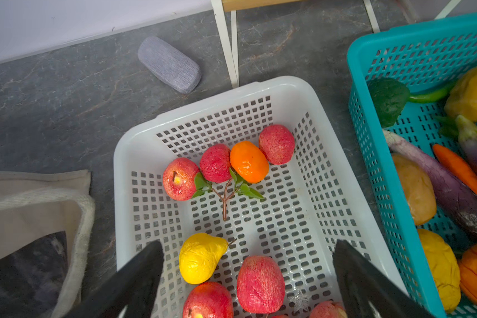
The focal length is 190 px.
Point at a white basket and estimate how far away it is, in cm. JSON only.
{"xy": [281, 83], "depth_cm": 24.1}
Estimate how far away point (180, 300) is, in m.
0.239
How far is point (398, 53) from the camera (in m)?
0.262
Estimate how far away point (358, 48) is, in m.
0.244
